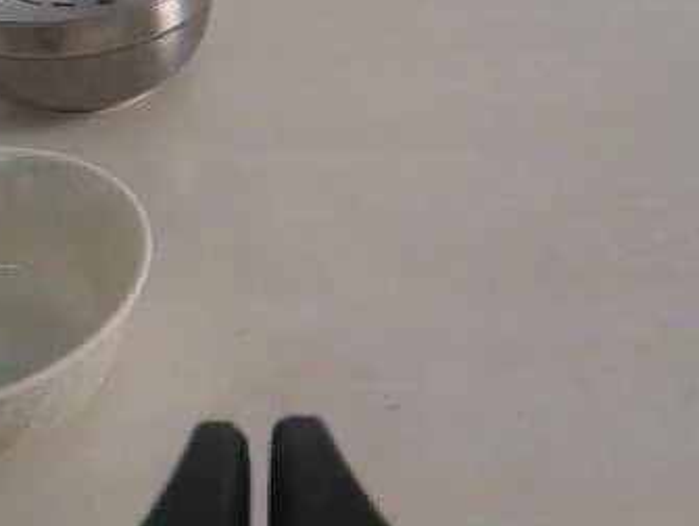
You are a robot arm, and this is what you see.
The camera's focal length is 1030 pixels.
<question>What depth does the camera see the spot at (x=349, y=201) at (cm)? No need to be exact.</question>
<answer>43 cm.</answer>
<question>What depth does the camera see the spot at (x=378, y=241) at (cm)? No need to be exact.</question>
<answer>41 cm.</answer>
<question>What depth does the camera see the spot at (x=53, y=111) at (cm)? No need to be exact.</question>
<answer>47 cm.</answer>
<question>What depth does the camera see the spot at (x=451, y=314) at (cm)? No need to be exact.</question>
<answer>38 cm.</answer>
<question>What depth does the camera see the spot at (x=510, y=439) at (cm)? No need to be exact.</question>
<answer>33 cm.</answer>
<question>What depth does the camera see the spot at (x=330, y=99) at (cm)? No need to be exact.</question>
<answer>49 cm.</answer>
